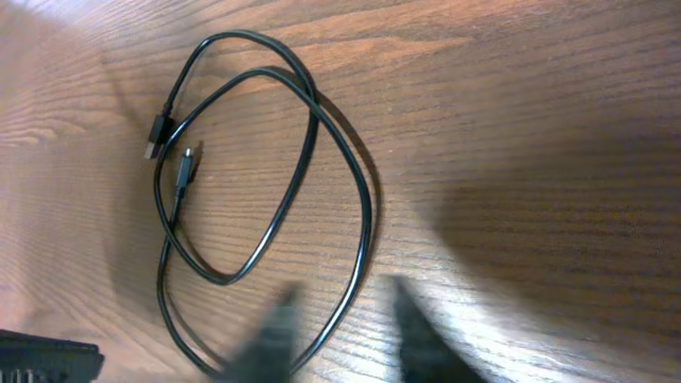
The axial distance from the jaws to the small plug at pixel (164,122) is 173 millimetres.
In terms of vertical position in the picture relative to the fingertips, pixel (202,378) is further down.
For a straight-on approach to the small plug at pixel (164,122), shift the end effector 126 millimetres left and 12 millimetres up.
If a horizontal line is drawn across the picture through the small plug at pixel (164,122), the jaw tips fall below it.
